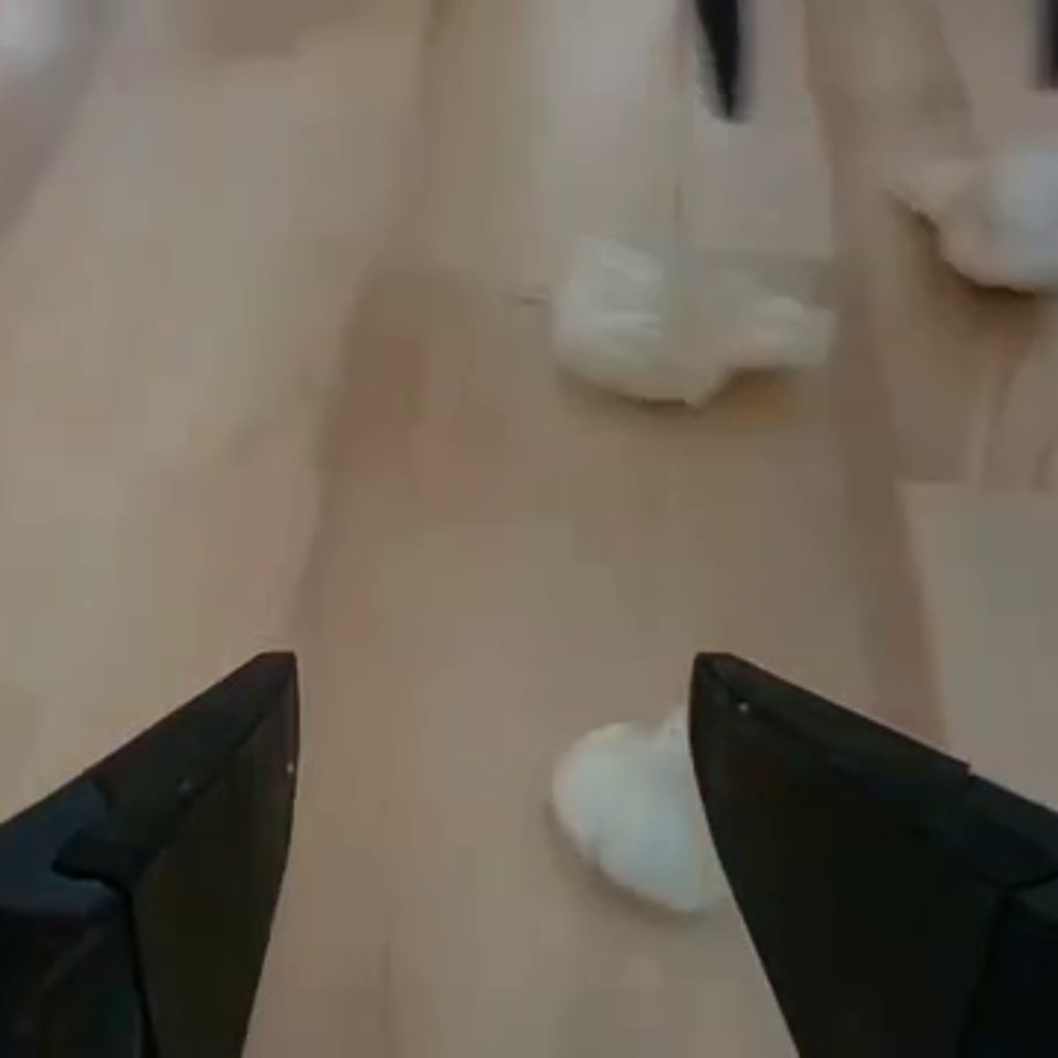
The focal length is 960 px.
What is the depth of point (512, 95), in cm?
33.0
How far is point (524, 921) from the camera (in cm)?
18.2
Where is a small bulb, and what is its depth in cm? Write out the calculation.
Pixel: (639, 815)
Opposite edges: (612, 725), (653, 903)
Span in the image = √((653 − 612)² + (903 − 725)²) = 183 px
Actual span ≈ 3.6 cm
Distance = focal length × actual span ÷ span in the image = 960 × 3.6 ÷ 183 = 18.9 cm
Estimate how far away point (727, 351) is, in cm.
25.8
